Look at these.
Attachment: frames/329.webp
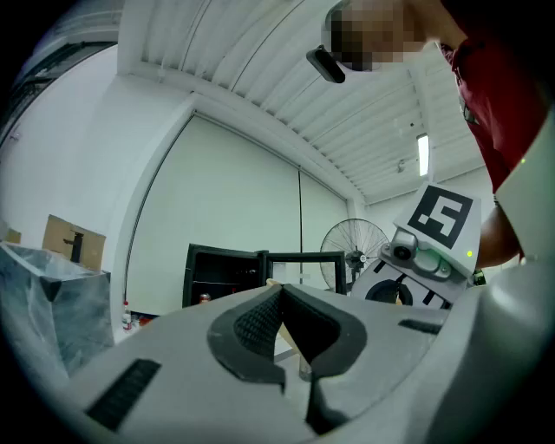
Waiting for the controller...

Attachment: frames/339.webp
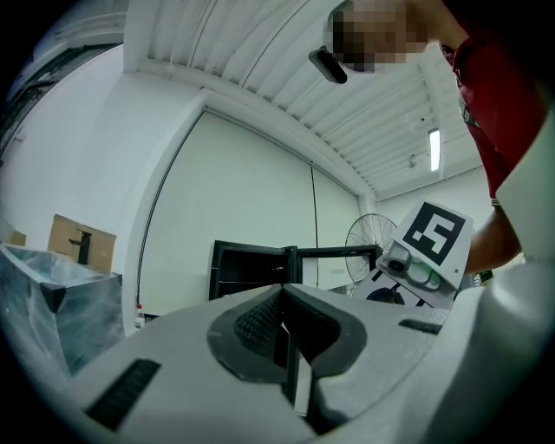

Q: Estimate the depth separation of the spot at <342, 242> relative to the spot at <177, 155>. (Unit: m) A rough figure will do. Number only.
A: 1.1
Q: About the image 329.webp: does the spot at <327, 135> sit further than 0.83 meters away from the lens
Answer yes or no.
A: yes
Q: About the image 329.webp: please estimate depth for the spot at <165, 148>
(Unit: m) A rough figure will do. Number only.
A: 0.9
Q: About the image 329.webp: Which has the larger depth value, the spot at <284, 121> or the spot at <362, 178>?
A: spot at <362, 178>
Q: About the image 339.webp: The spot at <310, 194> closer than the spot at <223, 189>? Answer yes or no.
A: no
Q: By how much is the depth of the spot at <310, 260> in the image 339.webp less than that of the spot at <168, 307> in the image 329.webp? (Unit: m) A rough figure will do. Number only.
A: 0.1
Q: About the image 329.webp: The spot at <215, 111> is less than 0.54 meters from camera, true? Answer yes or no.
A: no
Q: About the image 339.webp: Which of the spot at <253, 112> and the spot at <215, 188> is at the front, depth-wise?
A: spot at <215, 188>
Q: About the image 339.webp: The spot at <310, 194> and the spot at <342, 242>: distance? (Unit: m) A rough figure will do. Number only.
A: 1.0
